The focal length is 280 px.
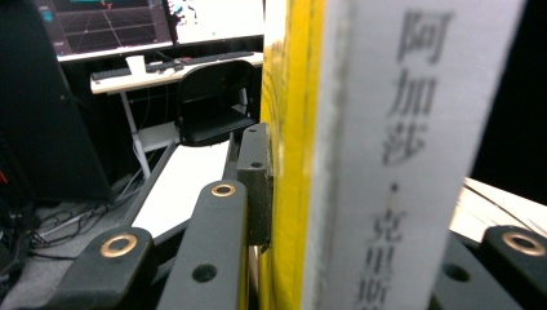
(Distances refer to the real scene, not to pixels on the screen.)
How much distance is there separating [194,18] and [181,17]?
7.9 centimetres

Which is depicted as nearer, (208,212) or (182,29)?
(208,212)

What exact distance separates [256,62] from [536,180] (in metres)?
1.299

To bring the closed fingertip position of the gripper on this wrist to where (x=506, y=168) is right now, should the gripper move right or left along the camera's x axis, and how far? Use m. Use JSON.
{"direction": "right", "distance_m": 0.856}

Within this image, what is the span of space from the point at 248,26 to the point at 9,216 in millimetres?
1694

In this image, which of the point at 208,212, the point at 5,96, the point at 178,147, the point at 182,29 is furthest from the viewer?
the point at 182,29

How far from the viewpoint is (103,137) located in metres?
1.497

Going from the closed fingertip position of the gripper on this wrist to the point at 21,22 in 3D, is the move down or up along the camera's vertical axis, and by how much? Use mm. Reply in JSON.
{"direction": "up", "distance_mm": 533}

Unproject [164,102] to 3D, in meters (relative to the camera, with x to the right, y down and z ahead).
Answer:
(-0.672, -0.324, 1.725)

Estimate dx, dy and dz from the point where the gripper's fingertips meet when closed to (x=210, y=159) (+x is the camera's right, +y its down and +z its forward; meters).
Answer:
(-0.049, 0.001, 0.063)

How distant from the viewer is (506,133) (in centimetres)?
100.8

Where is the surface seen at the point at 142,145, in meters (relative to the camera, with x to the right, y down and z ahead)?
(-0.791, -0.060, 1.688)

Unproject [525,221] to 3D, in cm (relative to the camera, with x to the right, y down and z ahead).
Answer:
(35.3, 9.3, 38.9)

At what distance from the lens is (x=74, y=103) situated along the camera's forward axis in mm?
1243

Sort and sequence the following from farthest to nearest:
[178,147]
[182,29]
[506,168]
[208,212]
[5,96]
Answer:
1. [182,29]
2. [5,96]
3. [506,168]
4. [178,147]
5. [208,212]

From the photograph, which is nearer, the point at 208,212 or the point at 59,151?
the point at 208,212

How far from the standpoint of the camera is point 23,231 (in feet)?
4.451

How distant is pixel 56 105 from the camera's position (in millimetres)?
1254

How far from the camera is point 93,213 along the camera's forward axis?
1600 mm

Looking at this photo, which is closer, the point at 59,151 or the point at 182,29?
the point at 59,151

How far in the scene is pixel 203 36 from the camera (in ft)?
5.708

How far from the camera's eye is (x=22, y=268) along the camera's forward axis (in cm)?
125.8

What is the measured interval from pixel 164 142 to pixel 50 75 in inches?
26.69

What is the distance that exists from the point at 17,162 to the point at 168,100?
835mm

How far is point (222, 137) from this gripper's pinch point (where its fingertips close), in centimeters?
144.5

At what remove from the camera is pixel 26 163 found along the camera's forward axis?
1.457 meters

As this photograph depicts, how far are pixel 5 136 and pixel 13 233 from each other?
1.588ft
